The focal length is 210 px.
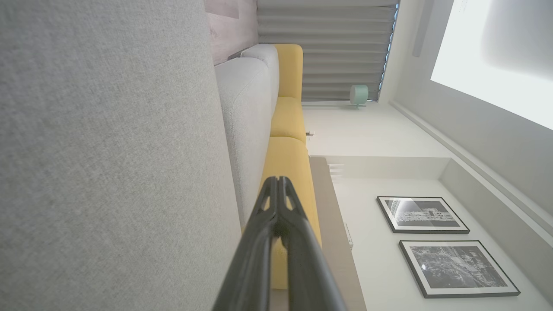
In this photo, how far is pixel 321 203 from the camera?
1555 mm

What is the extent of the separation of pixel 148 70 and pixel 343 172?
2.259 metres

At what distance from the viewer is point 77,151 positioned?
0.124 meters

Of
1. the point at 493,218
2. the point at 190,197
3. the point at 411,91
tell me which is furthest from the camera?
the point at 411,91

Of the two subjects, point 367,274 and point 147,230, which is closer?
point 147,230

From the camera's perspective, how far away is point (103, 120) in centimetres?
14.1

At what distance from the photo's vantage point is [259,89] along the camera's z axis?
105.4cm

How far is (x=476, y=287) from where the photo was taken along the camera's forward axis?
1277 mm

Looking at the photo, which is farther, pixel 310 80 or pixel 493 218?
pixel 310 80

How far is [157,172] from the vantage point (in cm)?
19.8

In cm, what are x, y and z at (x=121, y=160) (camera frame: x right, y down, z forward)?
(-11.7, -0.3, 15.7)

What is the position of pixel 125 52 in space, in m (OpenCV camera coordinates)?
(-0.117, -0.087, 0.158)

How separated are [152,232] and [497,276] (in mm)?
2089

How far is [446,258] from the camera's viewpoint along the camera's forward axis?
1464mm

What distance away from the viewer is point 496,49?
1.799 meters

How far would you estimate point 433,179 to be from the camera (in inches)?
90.10

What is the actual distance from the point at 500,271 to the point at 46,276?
220.7 cm

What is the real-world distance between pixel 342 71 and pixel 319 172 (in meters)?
2.442

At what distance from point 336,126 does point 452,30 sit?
1.679 metres

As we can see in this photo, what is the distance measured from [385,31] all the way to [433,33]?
733 millimetres

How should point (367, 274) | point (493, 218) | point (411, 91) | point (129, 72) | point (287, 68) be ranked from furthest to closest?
point (411, 91), point (287, 68), point (493, 218), point (367, 274), point (129, 72)

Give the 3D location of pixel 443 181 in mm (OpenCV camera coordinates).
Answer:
(1786, 176, 2195)

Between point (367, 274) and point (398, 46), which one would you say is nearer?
point (367, 274)
